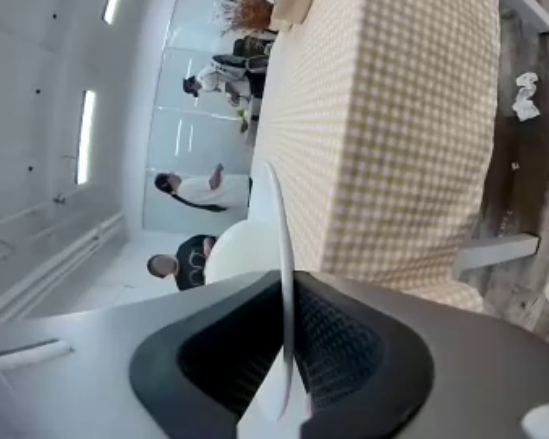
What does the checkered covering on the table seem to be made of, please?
Fabric
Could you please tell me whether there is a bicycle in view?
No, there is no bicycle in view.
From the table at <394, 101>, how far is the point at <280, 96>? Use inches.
about 23 inches
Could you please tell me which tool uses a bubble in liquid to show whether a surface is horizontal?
A spirit level uses a bubble in liquid to show whether a surface is horizontal.
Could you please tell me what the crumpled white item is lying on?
The floor
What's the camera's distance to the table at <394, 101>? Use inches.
about 11 inches
